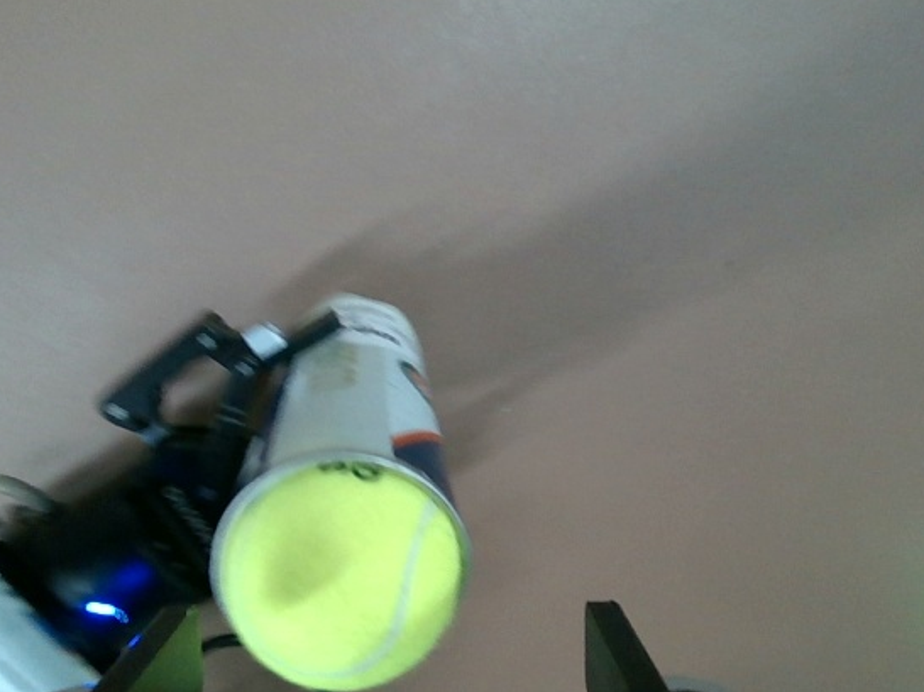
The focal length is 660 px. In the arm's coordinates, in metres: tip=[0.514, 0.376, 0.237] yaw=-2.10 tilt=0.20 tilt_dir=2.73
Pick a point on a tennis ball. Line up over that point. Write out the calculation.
Tennis ball: at (341, 555)
Where the gripper would land: (396, 568)
Error right in the image ≈ -0.015 m
Error up in the image ≈ 0.004 m
Image right, in the arm's axes = (cos(yaw), sin(yaw)) = (cos(-2.10), sin(-2.10)) = (-0.505, -0.863)
Image up, in the arm's axes = (-sin(yaw), cos(yaw)) = (0.863, -0.505)
Move = error right × image right + error up × image up = -0.015 × (-0.505, -0.863) + 0.004 × (0.863, -0.505) = (0.011, 0.011) m
New position = tip + move = (0.514, 0.376) + (0.011, 0.011) = (0.525, 0.387) m
Distance to move = √(0.011² + 0.011²) = 0.016 m
Lined up before moving (within 0.02 m)? 0.016 < 0.02, so yes
